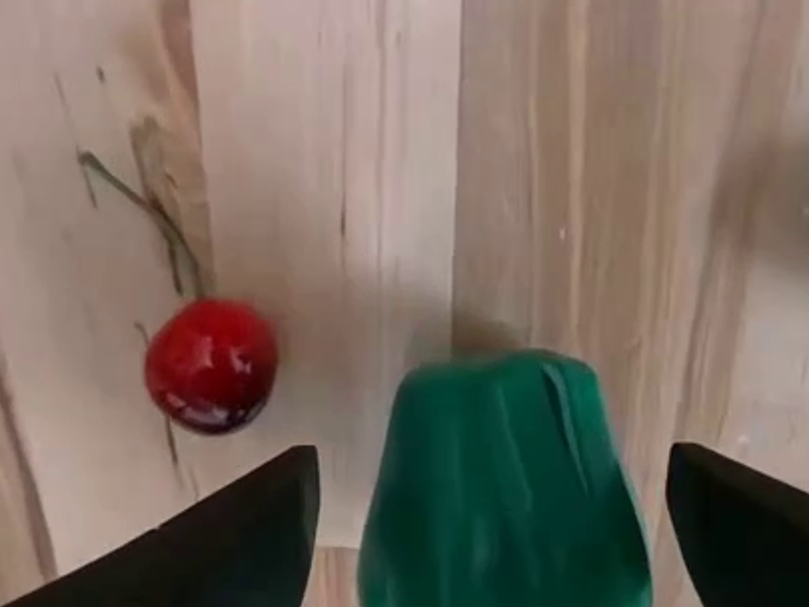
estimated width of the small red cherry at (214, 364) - 1 in
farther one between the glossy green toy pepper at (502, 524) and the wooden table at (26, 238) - the wooden table
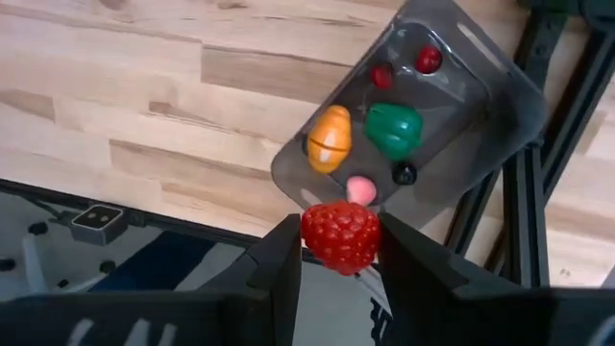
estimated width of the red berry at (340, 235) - 1 in
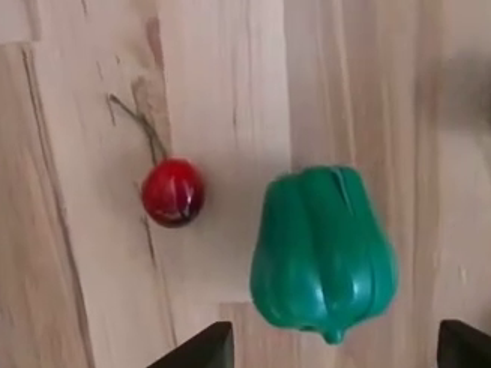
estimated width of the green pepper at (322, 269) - 2 in
